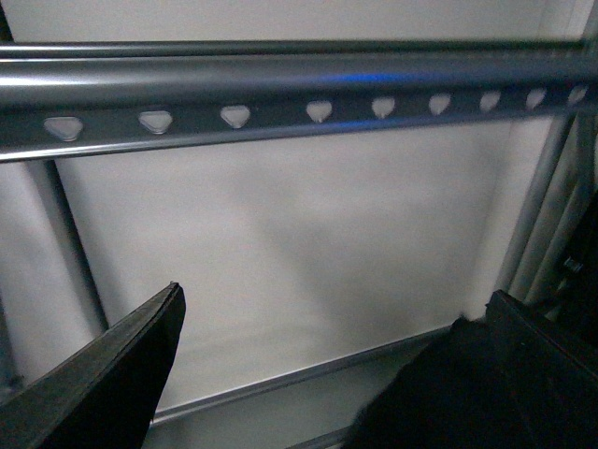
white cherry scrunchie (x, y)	white cherry scrunchie not visible
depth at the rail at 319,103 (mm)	272
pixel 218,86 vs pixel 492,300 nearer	pixel 492,300
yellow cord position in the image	no yellow cord visible
